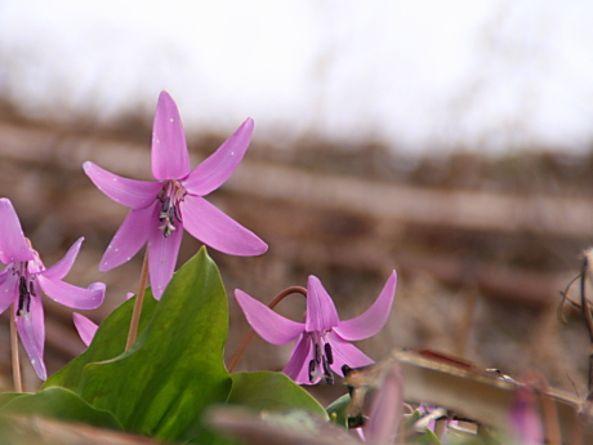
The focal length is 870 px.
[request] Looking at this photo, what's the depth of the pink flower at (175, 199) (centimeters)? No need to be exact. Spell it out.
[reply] Thirty-three centimetres
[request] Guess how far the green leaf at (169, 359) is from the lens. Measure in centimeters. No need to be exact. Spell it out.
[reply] Thirty-one centimetres
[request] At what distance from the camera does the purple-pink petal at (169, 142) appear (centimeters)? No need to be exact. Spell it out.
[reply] Thirty-one centimetres
